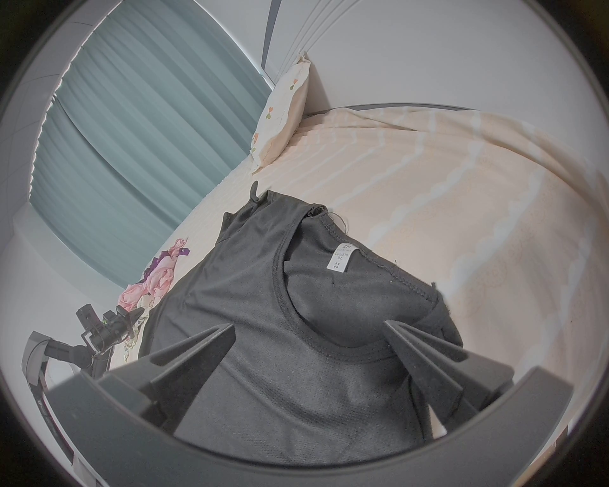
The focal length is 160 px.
- The point at 435,223 and the point at 226,251: which of them is farther from the lens?
- the point at 226,251
- Which has the larger depth value, the point at 182,311 or the point at 181,160?
- the point at 181,160
- Could you estimate how far the point at 328,206 is from the camera?
- roughly 21 centimetres
- How far does the point at 182,311 sit from the point at 226,251?
- roughly 15 centimetres
- How do the point at 291,254 and the point at 433,321 compare, which is closer to the camera?
- the point at 433,321
